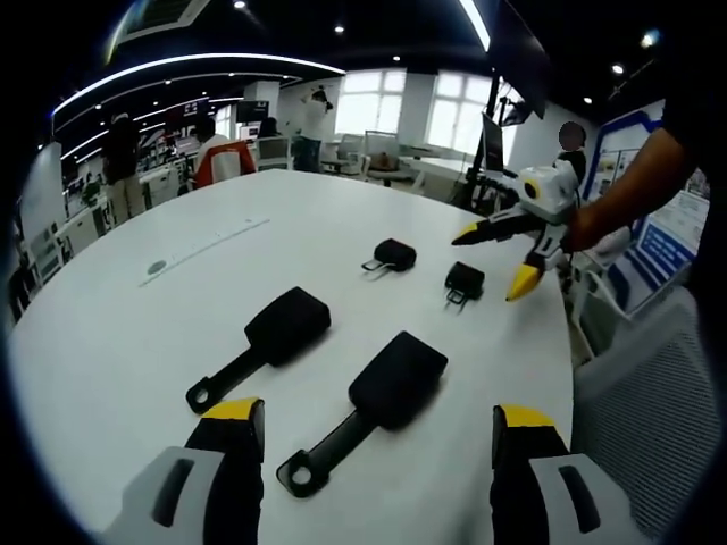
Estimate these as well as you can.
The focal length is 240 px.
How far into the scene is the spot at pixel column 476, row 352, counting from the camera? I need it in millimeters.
232
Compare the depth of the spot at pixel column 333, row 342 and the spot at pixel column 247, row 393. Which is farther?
spot at pixel column 333, row 342
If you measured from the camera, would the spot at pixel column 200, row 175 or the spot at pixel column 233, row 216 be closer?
spot at pixel column 233, row 216
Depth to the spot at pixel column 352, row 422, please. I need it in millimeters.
158
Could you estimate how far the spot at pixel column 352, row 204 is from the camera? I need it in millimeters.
573
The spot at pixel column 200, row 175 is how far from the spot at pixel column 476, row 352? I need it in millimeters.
2864
